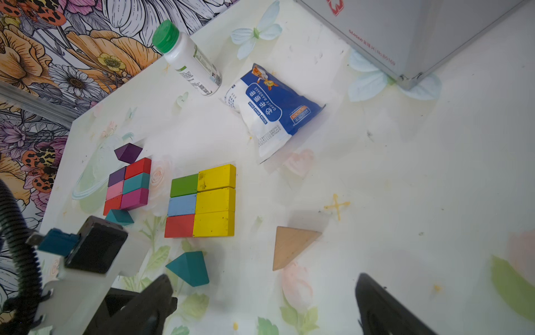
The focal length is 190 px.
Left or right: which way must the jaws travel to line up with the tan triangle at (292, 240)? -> Right, no doubt.
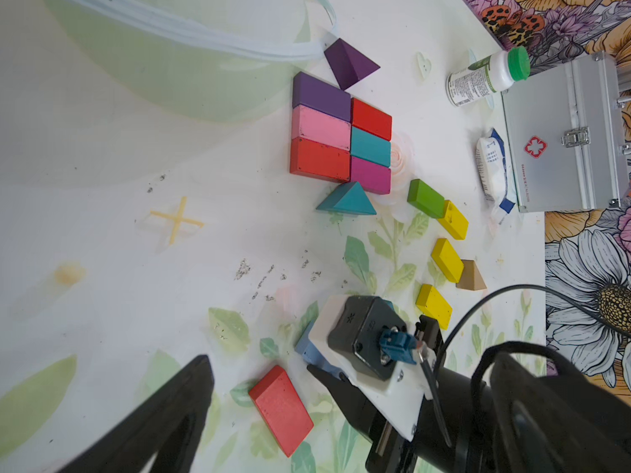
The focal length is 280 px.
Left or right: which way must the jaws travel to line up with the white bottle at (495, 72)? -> Right, no doubt.
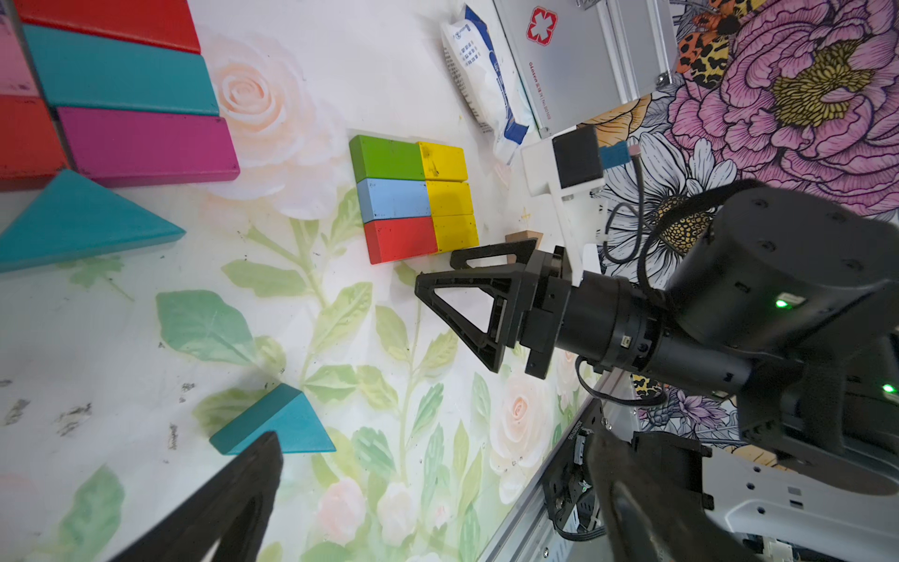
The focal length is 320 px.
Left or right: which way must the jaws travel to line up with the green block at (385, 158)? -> Left, no doubt.
